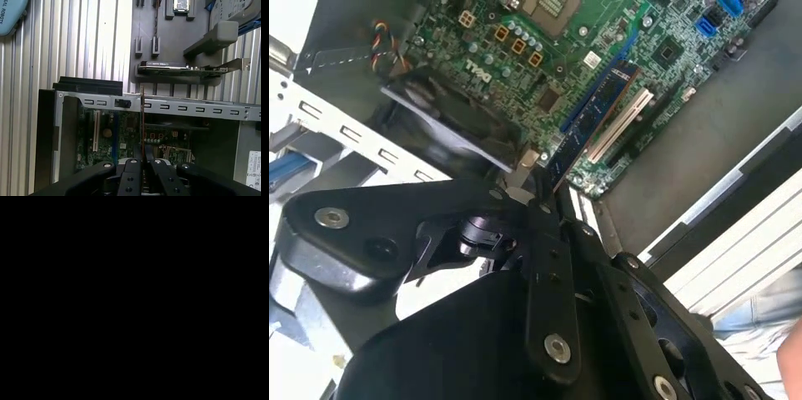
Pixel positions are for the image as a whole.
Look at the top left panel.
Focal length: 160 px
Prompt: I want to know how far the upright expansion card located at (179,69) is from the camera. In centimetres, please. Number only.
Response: 28.4

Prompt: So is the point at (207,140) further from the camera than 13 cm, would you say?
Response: yes

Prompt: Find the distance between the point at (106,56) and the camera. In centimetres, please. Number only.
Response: 35.6

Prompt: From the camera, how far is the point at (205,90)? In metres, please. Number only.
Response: 0.368

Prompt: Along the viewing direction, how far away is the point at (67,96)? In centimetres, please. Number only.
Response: 19.8

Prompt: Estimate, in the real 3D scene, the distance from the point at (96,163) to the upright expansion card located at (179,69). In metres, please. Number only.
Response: 0.262

